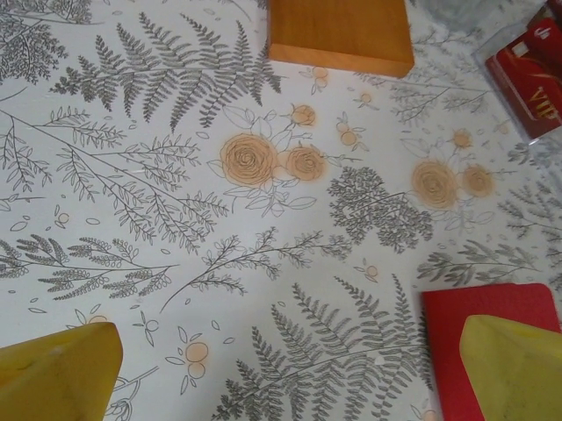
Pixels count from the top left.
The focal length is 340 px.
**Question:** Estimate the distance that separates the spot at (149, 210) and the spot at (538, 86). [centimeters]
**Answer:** Best guess: 33 centimeters.

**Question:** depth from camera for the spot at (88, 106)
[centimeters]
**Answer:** 23 centimeters, roughly.

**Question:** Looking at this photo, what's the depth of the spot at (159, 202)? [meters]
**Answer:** 0.22 meters or so.

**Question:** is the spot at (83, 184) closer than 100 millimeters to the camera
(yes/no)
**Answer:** no

